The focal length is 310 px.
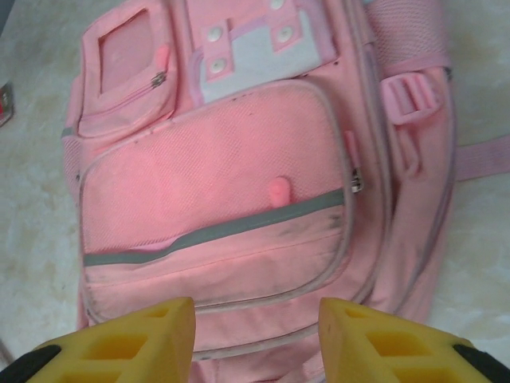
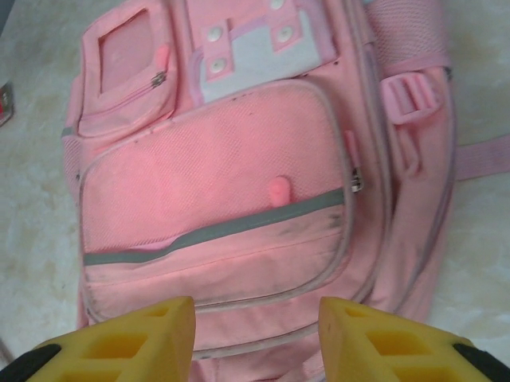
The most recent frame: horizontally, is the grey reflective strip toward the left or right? right
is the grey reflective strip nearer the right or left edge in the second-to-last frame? right
